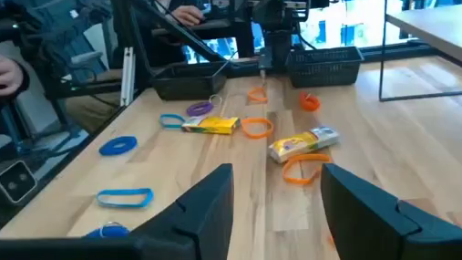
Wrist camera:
The approach-axis offset between the TCP and the orange coil seen at column 253, row 119 is 38.9 centimeters.
Relative to the jaws, the side-to-side position of the orange coil seen at column 253, row 119 is 1.4 centimeters left.
